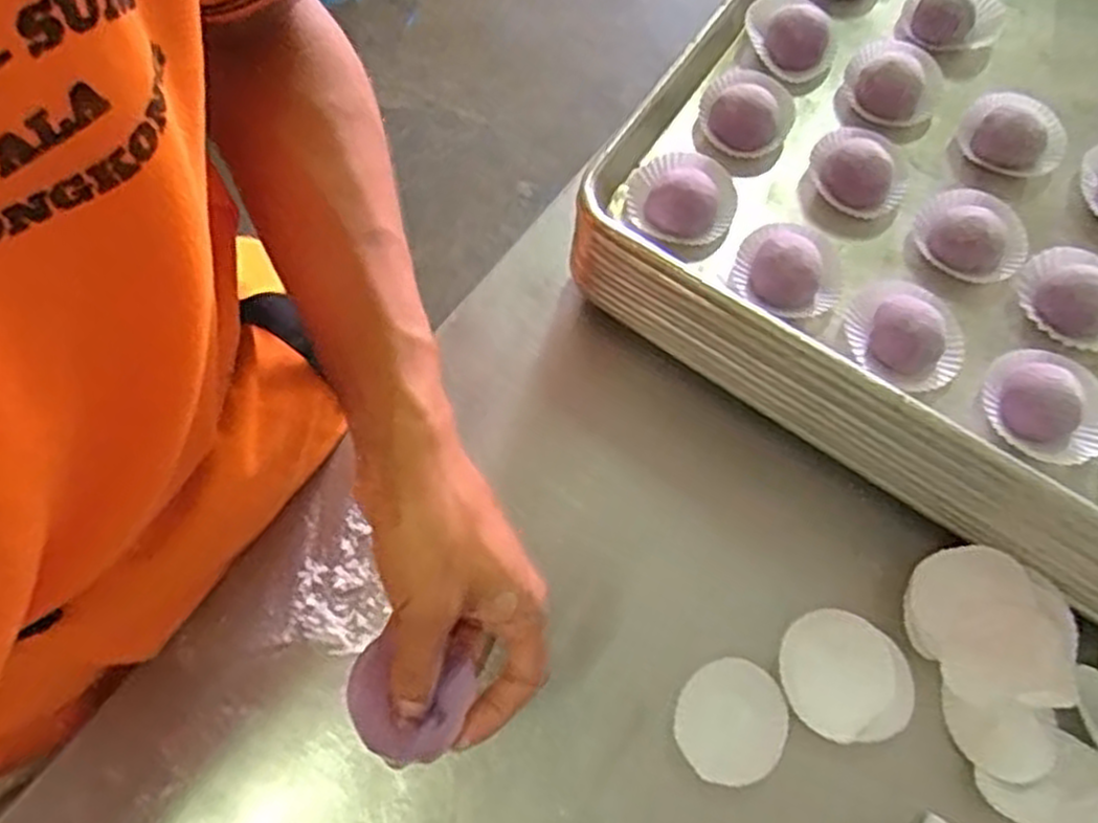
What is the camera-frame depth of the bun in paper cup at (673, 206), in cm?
46.0
